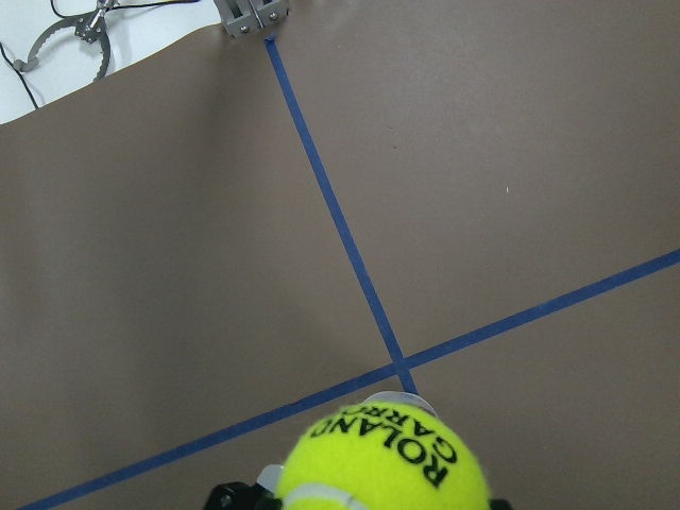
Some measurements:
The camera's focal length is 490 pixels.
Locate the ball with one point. (387, 468)
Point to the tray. tray not found
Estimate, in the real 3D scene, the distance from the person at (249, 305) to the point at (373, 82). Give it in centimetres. not in frame
